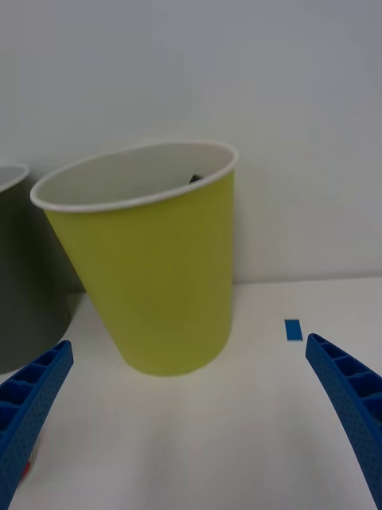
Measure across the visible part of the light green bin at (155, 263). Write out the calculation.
Physical size ≈ 27.1 cm
Opposite edges: (134, 147), (134, 367)
Size in the image = 367 - 147 = 220 px
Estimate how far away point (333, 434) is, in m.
0.289
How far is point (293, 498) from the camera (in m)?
0.252
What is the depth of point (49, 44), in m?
0.348
